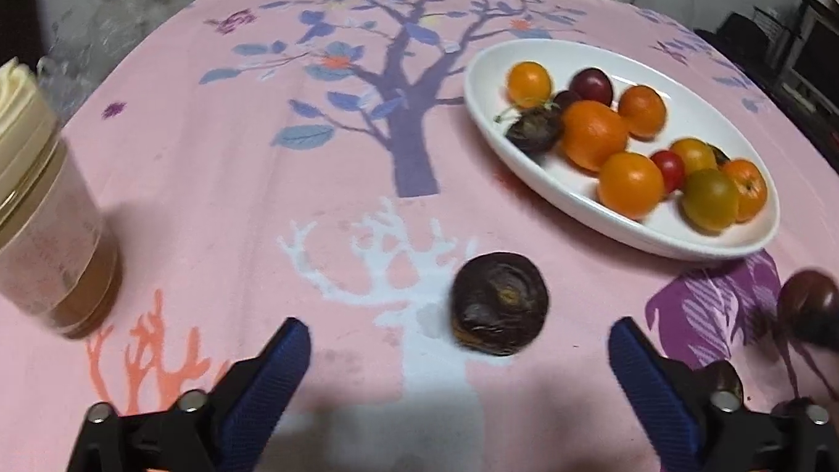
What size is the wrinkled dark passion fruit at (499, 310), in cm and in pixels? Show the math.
True size: about 4.5 cm
Opposite edges: (499, 252), (499, 356)
Size in pixels = 356 - 252 = 104 px
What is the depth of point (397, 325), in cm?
15.6
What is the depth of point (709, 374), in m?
0.13
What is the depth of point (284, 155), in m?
0.22
